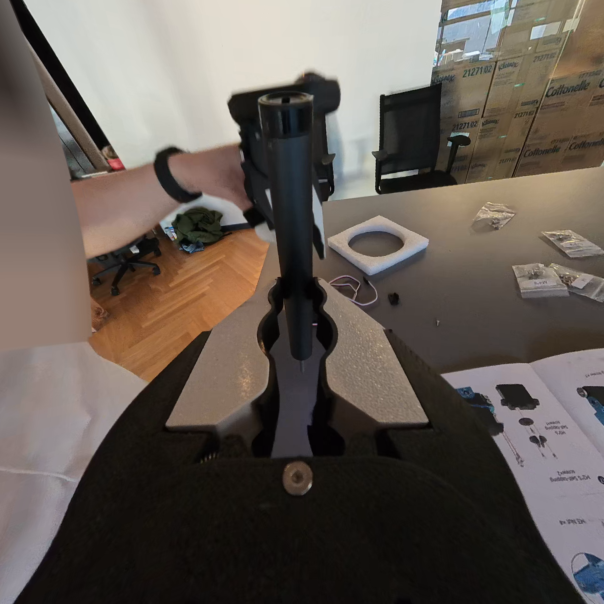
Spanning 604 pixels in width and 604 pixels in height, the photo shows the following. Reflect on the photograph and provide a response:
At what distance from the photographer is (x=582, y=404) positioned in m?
0.21

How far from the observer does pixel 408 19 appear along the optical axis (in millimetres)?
1680

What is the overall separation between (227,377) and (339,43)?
8.276ft

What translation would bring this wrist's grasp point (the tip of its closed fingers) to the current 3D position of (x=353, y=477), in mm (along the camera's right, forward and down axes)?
(12, -103, 48)

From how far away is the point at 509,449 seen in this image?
0.663 ft

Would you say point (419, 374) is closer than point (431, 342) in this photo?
Yes

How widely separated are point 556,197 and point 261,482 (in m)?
0.63

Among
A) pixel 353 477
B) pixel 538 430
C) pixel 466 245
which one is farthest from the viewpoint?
pixel 466 245

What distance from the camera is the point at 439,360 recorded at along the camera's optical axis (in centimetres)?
26.6

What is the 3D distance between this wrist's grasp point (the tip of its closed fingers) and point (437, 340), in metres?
0.21

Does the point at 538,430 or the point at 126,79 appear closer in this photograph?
the point at 538,430

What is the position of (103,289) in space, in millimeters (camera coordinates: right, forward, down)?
(-1946, 2478, -125)

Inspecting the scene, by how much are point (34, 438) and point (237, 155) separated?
11.84 inches

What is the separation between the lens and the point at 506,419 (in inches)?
8.51

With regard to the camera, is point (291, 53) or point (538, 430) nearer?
point (538, 430)

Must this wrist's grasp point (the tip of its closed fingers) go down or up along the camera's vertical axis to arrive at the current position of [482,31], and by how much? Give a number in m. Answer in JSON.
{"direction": "up", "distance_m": 1.870}

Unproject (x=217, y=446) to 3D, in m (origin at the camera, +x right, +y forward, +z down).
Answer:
(-0.021, 0.063, 0.036)

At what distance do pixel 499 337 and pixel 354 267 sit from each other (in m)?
0.20

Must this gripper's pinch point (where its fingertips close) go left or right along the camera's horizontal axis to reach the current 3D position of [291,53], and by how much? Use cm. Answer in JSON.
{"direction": "left", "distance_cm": 7.2}

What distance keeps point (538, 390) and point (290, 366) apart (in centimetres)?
23.4

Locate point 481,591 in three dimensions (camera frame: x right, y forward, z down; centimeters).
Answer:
(2.7, 3.8, 4.3)

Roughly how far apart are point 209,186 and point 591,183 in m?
0.65

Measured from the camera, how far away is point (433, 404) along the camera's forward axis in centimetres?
6.8

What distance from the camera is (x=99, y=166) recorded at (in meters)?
4.57

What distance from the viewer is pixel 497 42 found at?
1.79 meters

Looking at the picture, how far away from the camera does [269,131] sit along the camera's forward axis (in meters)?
0.08

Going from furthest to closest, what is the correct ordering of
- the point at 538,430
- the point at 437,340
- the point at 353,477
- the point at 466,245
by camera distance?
the point at 466,245
the point at 437,340
the point at 538,430
the point at 353,477
